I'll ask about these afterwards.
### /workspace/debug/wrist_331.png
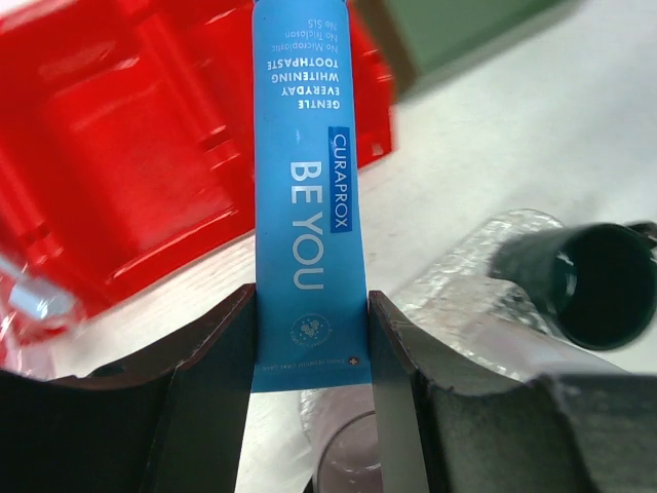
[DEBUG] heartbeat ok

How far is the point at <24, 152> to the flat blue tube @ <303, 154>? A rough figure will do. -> The point at <24, 152> and the flat blue tube @ <303, 154> are 236 mm apart.
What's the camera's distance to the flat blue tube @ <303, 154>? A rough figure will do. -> The flat blue tube @ <303, 154> lies at roughly 123 mm from the camera.
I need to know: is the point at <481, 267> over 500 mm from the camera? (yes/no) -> no
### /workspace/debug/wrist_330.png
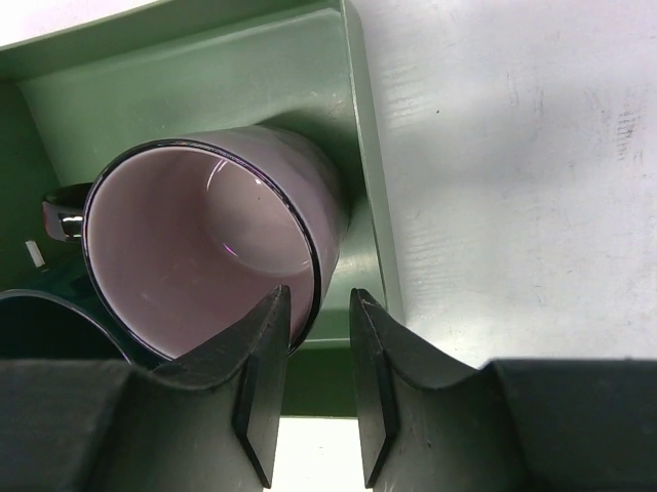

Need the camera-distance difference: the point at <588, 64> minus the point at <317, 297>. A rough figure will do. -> From the camera, the point at <588, 64> is more distant than the point at <317, 297> by 34 mm.
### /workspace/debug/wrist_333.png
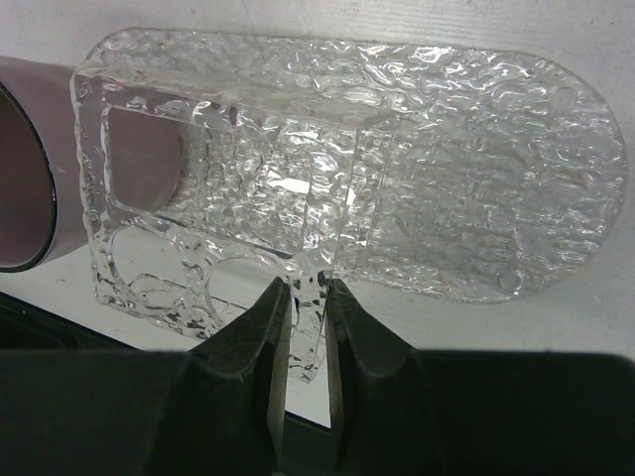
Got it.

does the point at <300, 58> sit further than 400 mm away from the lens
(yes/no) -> no
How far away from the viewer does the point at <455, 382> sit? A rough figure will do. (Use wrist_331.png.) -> The point at <455, 382> sits 67 mm from the camera.
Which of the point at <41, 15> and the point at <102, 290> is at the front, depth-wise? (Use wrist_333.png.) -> Looking at the point at <41, 15> and the point at <102, 290>, what sits nearer the lens is the point at <102, 290>.
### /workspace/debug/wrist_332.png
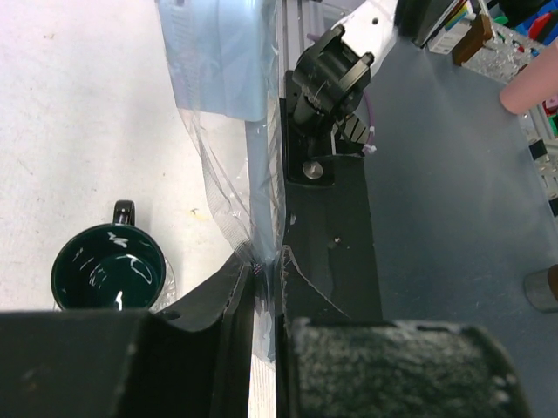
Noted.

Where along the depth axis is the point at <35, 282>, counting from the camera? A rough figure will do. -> The depth of the point at <35, 282> is 344 mm.
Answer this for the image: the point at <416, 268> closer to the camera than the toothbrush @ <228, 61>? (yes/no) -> no
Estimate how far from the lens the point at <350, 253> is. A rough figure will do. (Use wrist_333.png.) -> The estimated depth of the point at <350, 253> from the camera is 211 mm.
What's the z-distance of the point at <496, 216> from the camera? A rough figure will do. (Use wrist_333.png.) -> Seen from the camera, the point at <496, 216> lies at a depth of 181 mm.
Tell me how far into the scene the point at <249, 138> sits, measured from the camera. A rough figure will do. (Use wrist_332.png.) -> From where the picture was taken, the point at <249, 138> is about 95 mm away.
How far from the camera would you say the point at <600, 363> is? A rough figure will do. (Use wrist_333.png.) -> The point at <600, 363> lies at roughly 33 mm from the camera.
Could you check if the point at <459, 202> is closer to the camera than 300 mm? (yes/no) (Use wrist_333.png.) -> yes
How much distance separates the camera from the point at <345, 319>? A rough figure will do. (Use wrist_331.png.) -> The picture puts the point at <345, 319> at a depth of 134 mm.
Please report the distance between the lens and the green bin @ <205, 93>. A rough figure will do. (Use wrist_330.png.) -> The green bin @ <205, 93> lies at roughly 201 mm from the camera.
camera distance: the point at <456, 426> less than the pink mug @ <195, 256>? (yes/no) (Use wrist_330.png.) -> yes
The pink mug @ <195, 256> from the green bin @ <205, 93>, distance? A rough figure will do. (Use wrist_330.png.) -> In the real scene, the pink mug @ <195, 256> and the green bin @ <205, 93> are separated by 82 mm, point to point.
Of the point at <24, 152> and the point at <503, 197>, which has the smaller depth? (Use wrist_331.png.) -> The nearer to the camera, of the point at <24, 152> and the point at <503, 197>, is the point at <24, 152>.
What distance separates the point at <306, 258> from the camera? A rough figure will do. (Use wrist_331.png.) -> Measured from the camera, the point at <306, 258> is 128 mm away.
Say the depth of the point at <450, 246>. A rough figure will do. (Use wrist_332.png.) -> The picture puts the point at <450, 246> at a depth of 511 mm.
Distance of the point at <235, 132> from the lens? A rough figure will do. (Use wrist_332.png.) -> Along the camera's viewing axis, the point at <235, 132> is 95 mm out.
